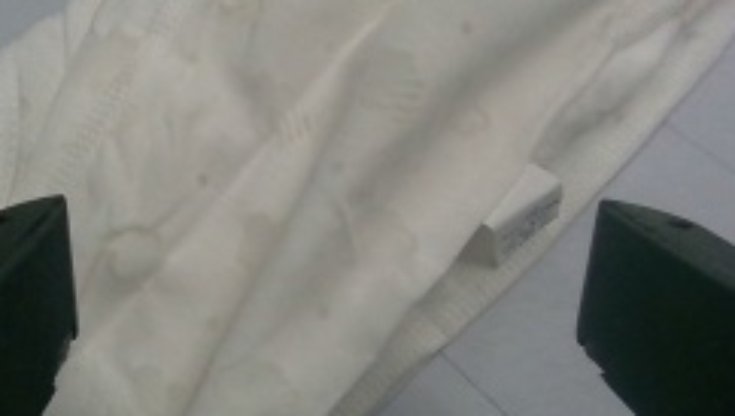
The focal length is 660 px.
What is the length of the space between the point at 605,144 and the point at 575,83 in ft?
0.074

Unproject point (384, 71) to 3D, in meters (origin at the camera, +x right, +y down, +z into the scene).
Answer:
(0.003, -0.030, 0.145)

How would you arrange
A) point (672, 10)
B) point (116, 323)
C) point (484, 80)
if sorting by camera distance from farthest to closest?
point (672, 10) > point (484, 80) > point (116, 323)

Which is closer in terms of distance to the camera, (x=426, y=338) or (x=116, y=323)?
(x=116, y=323)

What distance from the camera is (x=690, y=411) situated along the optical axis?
8.2 cm

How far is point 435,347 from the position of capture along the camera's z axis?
0.165 meters

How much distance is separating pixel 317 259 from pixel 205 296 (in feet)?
0.088

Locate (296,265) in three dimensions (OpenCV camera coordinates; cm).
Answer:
(-1.5, 1.1, 13.1)

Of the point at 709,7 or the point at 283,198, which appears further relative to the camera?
the point at 709,7

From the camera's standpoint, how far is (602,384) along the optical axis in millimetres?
166

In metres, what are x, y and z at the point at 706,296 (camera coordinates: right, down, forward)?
(0.037, 0.010, 0.079)

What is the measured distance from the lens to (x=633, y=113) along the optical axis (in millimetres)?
197

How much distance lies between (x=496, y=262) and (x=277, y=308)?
63 mm

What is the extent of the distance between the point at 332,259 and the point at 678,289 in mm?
68

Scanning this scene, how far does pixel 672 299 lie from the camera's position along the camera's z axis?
0.274ft

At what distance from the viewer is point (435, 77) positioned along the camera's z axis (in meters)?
0.146

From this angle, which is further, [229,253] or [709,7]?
[709,7]

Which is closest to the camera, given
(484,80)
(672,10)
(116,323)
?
(116,323)

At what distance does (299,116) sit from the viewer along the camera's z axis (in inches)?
5.89

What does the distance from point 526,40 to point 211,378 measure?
0.347 feet

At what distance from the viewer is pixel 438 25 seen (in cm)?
14.9

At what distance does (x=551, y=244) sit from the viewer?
0.179 metres

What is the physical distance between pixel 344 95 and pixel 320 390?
2.49 inches
